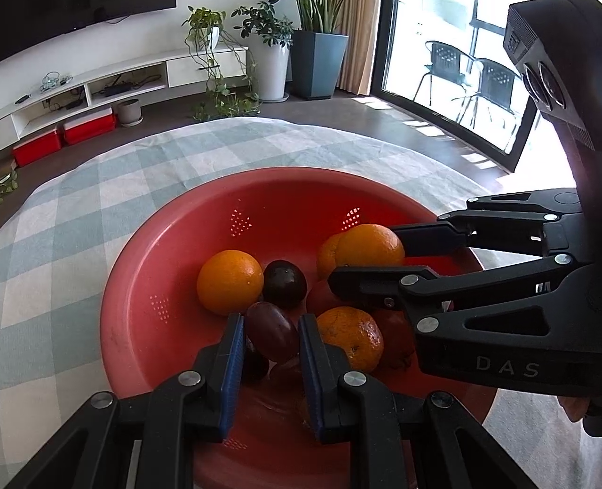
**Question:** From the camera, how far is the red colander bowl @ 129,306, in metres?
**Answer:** ~0.109 m

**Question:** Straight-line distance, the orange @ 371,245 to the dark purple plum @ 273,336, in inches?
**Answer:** ~2.7 in

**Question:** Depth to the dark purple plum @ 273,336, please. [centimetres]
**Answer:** ~11.2 cm

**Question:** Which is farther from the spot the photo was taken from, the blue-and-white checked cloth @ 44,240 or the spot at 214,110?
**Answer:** the spot at 214,110

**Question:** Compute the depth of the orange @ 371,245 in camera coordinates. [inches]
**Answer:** ~5.7 in

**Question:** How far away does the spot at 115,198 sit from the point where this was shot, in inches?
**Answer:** ~9.7 in

